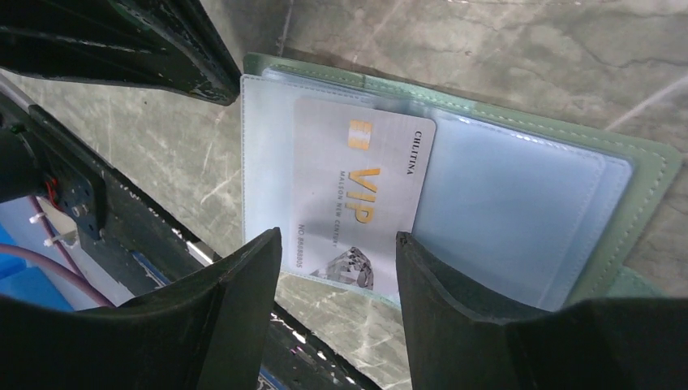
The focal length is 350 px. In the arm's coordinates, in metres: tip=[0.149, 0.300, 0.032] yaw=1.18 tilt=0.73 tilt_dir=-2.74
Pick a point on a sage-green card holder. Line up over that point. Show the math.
Sage-green card holder: at (641, 175)
Going straight down, the gripper lands at: (351, 227)
Error right in the image ≈ 0.096 m
Error up in the image ≈ 0.040 m
Image right, in the arm's axes = (cos(yaw), sin(yaw)) = (cos(1.18), sin(1.18)) = (0.381, 0.925)
Image up, in the arm's axes = (-sin(yaw), cos(yaw)) = (-0.925, 0.381)
Move = error right · image right + error up · image up = 0.096 · (0.381, 0.925) + 0.040 · (-0.925, 0.381) = (0.000, 0.104) m
Goal = tip + move = (0.149, 0.300) + (0.000, 0.104) = (0.149, 0.404) m
Distance to move = √(0.000² + 0.104²) = 0.104 m
Lined up before the move (within 0.02 m)? 0.104 ≥ 0.02, so no
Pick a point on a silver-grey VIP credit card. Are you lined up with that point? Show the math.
Silver-grey VIP credit card: at (357, 191)
Going straight down, the gripper lands at: (351, 227)
Error right in the image ≈ 0.003 m
Error up in the image ≈ 0.019 m
Image right, in the arm's axes = (cos(yaw), sin(yaw)) = (cos(1.18), sin(1.18)) = (0.381, 0.925)
Image up, in the arm's axes = (-sin(yaw), cos(yaw)) = (-0.925, 0.381)
Move = error right · image right + error up · image up = 0.003 · (0.381, 0.925) + 0.019 · (-0.925, 0.381) = (-0.016, 0.010) m
Goal = tip + move = (0.149, 0.300) + (-0.016, 0.010) = (0.133, 0.310) m
Distance to move = √((-0.016)² + 0.010²) = 0.019 m
Lined up (within 0.02 m)? 0.019 < 0.02, so yes
